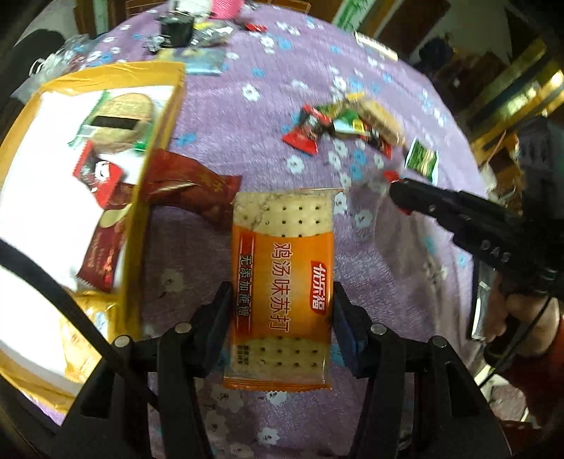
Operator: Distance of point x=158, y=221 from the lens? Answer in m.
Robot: 0.146
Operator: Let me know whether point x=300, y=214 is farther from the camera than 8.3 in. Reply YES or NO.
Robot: NO.
